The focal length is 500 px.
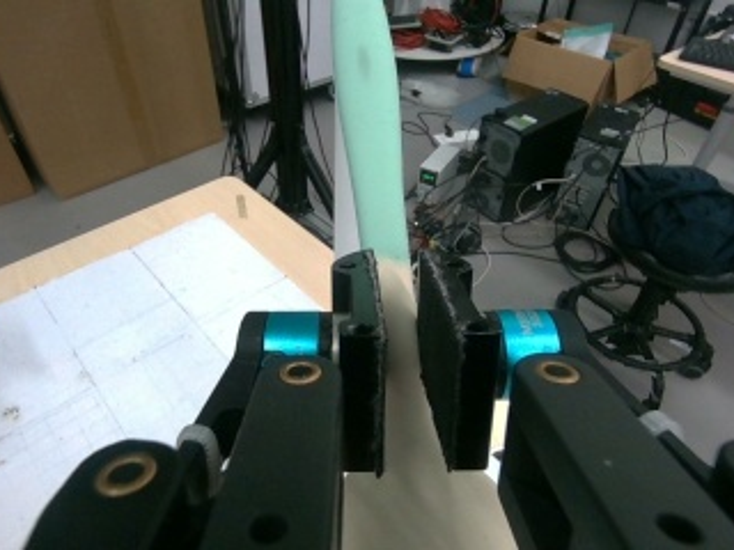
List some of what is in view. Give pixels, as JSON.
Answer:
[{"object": "green handle", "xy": [372, 127]}]

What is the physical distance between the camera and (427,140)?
90.35 inches

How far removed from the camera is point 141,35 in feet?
5.742

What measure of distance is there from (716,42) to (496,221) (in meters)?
0.780

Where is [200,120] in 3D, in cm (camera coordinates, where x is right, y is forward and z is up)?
(-71.3, 210.5, 66.4)

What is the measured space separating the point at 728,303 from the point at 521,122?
0.859 meters

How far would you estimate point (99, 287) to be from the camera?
63.1cm

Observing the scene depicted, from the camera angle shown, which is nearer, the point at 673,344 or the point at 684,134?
the point at 673,344

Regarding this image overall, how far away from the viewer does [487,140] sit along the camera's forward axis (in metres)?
1.668

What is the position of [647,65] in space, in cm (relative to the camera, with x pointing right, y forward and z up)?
(130.9, 236.5, 98.0)

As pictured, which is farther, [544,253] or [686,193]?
[544,253]

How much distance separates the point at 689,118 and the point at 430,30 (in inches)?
52.86

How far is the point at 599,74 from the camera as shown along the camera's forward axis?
2.155m

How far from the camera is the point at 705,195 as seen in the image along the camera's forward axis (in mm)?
1022

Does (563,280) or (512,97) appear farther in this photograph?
(512,97)

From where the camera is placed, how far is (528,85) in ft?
7.978

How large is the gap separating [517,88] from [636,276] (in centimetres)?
131.4

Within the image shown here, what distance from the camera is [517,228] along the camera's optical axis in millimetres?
1852
